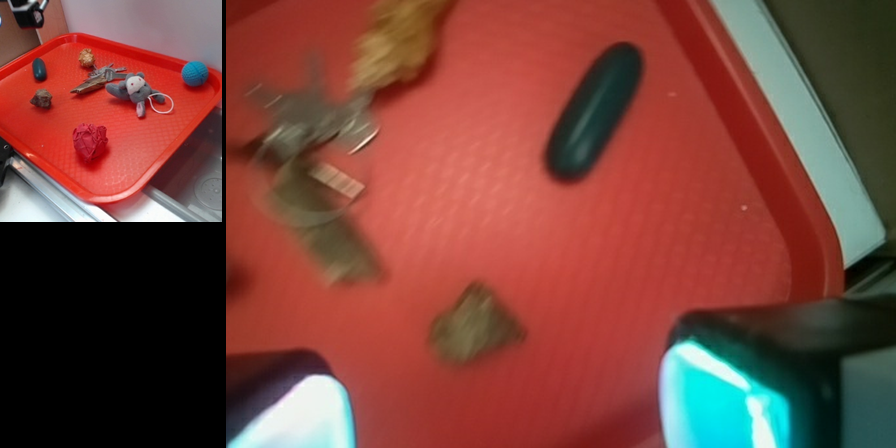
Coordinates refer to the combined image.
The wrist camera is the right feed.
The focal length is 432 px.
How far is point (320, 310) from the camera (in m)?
0.217
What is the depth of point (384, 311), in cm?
21.8
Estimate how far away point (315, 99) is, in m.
0.224
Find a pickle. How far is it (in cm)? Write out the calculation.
Position in the image: (594, 110)
Edges: (556, 178), (632, 44)
Apparent size = sqrt((632 - 556)^2 + (178 - 44)^2) = 154 px
Real size ≈ 7.9 cm
Depth = focal length * real size / apparent size = 432 * 7.9 / 154 = 22.2 cm
